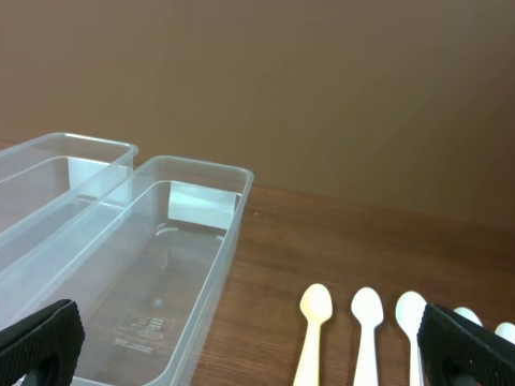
| the spoon at (315, 300) lateral side | right |
| the spoon at (315, 300) camera range (centimeters) | 36.3 |
